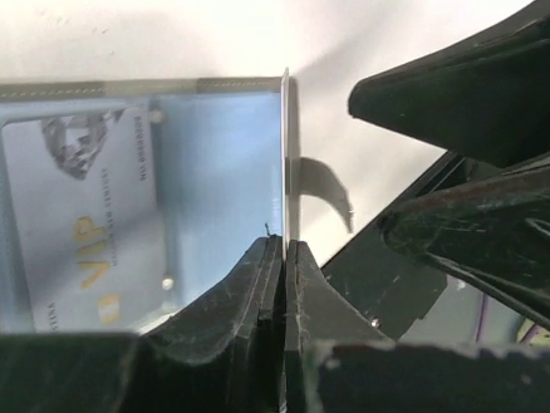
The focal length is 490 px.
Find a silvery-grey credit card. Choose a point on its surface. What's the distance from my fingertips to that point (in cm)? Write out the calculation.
Where the fingertips would meet: at (285, 245), depth ≈ 15.0 cm
Silvery-grey credit card: at (82, 173), depth ≈ 17.1 cm
Ahead = object depth - fingertip depth = 17.1 - 15.0 = 2.1 cm
Right of the fingertips ≈ -7.2 cm
Down from the fingertips ≈ -2.3 cm
Distance = √(ahead² + right² + down²) = √(2.1² + (-7.2)² + (-2.3)²) = 7.8 cm
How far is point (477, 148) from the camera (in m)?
0.208
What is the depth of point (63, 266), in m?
0.173
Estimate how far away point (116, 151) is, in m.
0.181
